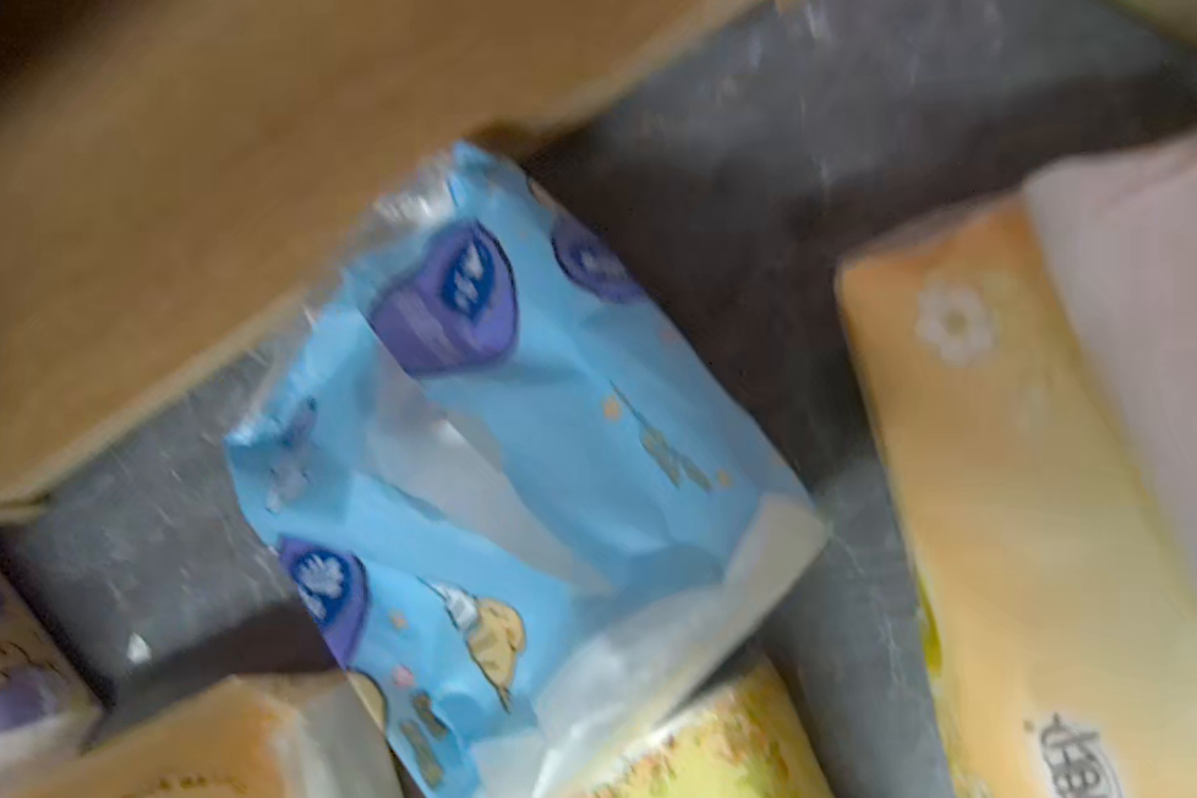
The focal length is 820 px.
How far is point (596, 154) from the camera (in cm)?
24.4
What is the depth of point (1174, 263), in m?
0.133
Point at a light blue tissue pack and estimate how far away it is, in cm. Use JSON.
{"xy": [537, 525], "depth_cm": 17.0}
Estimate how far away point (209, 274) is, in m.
0.258
